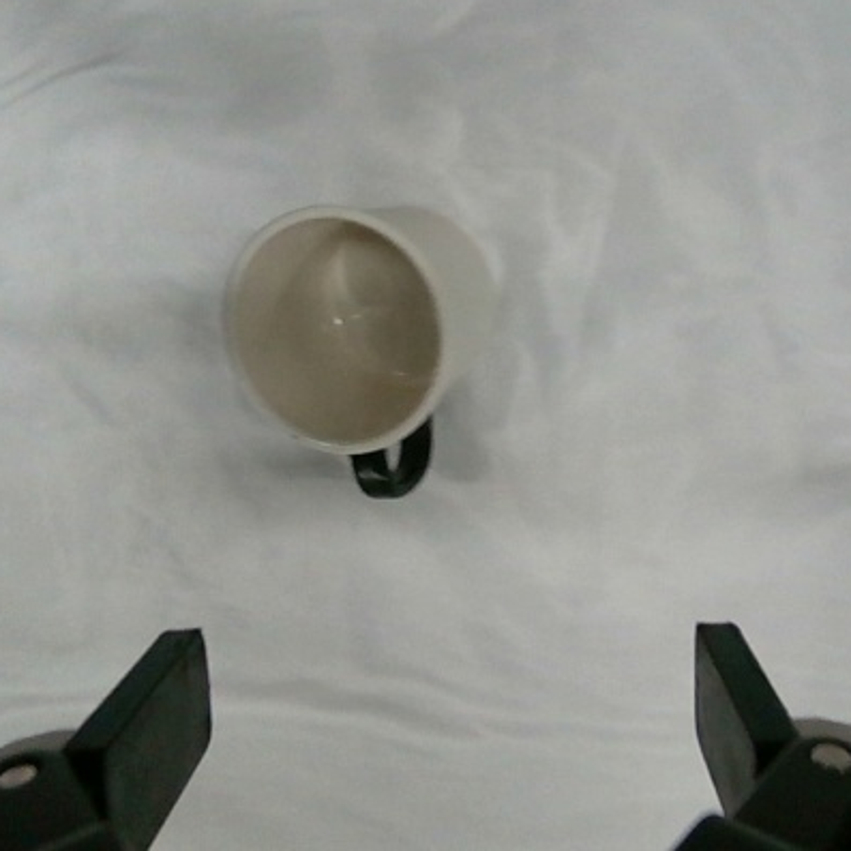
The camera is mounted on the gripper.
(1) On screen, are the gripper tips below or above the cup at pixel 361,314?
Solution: Below
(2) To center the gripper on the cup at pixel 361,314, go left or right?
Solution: Left
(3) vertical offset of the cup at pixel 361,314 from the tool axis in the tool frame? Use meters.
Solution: Up: 0.046m
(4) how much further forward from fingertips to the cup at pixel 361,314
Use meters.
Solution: 0.227m
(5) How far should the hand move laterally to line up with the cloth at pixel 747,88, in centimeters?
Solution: Right: 11.6cm
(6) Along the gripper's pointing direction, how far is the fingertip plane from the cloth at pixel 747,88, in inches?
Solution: 8.2in
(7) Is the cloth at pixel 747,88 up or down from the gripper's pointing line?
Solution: Up
